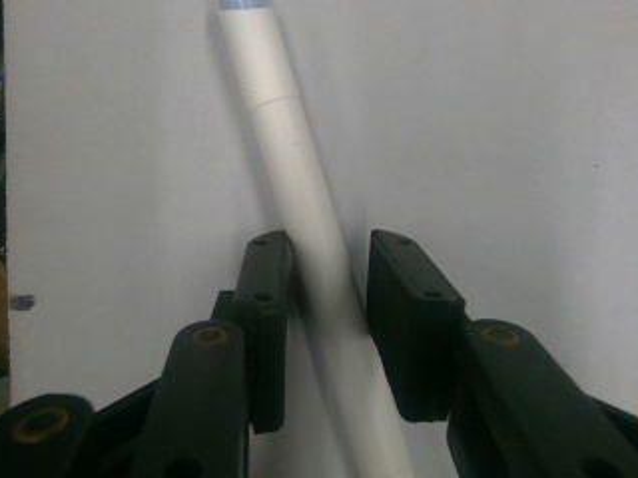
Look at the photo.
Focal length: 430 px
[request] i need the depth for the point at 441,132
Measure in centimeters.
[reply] It's roughly 11.4 cm from the lens.
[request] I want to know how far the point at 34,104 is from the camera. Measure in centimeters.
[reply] Around 9.9 cm.
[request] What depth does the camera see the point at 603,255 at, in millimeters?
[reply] 123 mm or so.
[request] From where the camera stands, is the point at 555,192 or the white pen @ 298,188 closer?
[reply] The white pen @ 298,188, it seems.
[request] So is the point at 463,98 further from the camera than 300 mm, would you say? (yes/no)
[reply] No.
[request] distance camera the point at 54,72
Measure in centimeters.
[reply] Looks like 9.9 cm.
